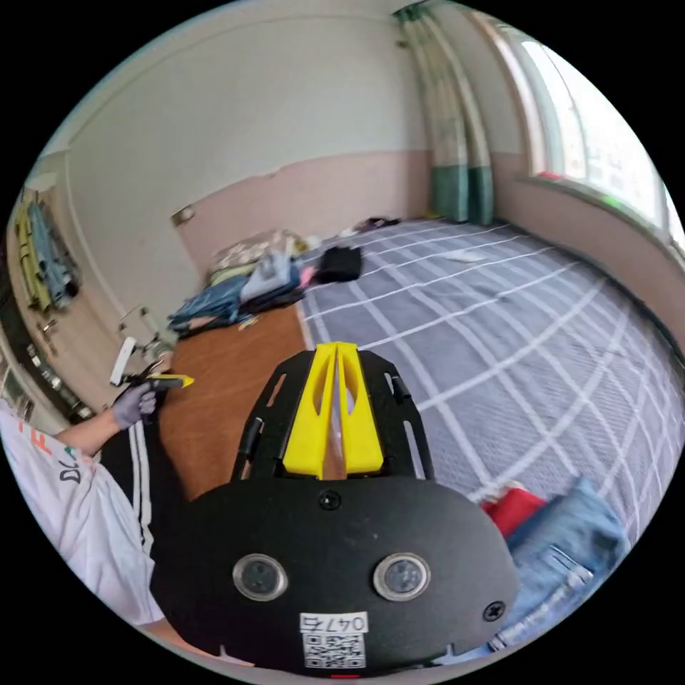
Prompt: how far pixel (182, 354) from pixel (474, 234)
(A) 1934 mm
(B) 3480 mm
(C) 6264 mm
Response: (A)

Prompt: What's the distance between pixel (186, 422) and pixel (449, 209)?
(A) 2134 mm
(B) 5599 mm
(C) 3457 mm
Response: (A)

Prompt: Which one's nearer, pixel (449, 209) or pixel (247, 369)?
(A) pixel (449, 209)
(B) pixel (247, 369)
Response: (B)

